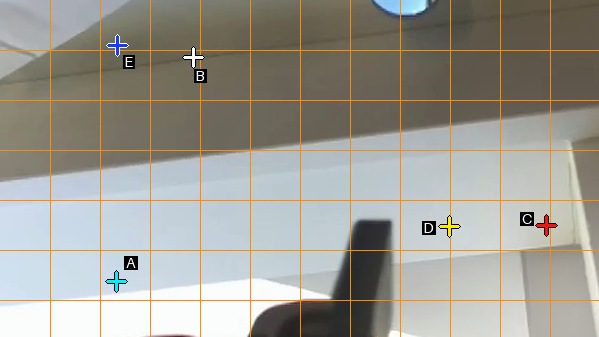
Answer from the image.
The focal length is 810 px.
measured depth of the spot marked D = 461 mm.
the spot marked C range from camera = 450 mm.
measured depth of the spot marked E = 530 mm.
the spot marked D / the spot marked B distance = 193 mm.
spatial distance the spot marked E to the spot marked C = 283 mm.
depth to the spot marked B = 529 mm.
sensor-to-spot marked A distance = 535 mm.
